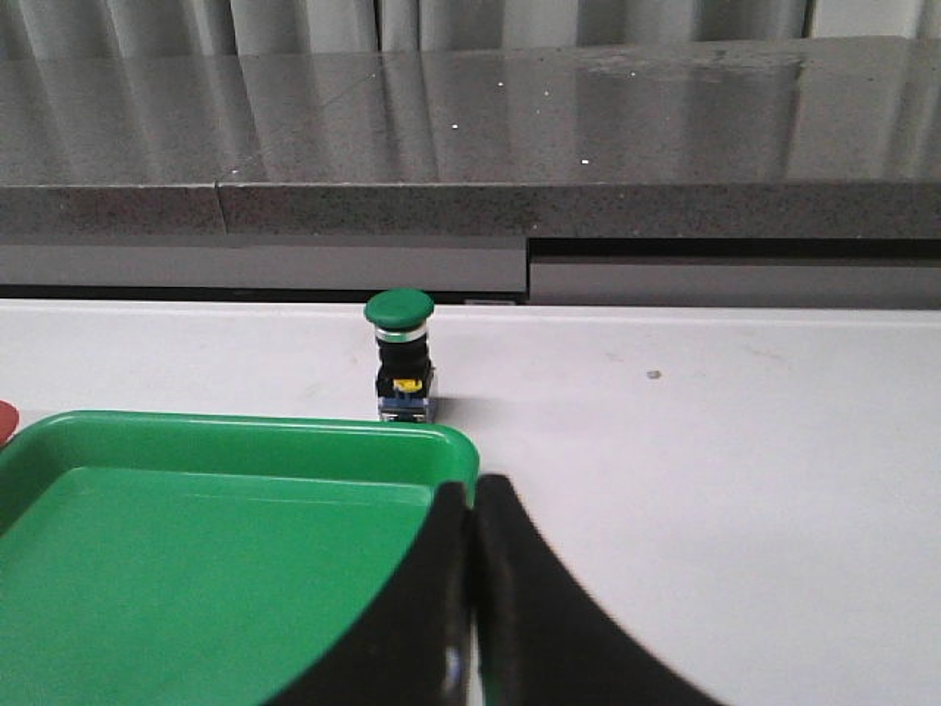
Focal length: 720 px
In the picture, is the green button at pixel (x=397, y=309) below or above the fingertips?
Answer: above
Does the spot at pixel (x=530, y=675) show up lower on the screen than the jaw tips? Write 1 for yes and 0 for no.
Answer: 1
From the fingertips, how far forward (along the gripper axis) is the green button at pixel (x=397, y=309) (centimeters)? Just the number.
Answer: 27.3
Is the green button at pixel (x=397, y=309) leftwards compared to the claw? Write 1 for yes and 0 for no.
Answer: 1
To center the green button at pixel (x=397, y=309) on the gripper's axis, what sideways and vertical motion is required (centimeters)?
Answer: 4.2 left, 5.3 down
